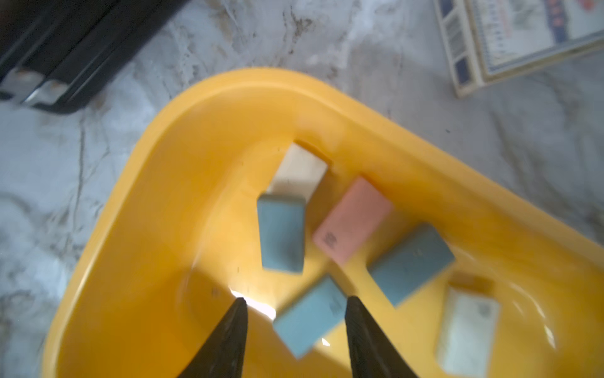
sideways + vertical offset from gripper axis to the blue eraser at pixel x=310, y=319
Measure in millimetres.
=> right 7 millimetres, down 30 millimetres
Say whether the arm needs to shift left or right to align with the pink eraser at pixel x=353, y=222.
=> right
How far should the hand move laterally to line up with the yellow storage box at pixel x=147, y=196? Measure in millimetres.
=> left 57 millimetres
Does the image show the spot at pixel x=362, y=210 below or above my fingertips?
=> above
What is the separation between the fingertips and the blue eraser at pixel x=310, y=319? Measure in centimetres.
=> about 3.4 centimetres
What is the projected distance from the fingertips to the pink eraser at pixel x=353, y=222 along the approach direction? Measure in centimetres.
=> about 3.5 centimetres
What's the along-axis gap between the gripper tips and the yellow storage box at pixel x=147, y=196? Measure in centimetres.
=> about 0.7 centimetres
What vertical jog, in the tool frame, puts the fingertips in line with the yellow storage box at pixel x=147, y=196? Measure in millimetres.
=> up 50 millimetres
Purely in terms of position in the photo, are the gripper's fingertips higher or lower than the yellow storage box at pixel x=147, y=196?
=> lower
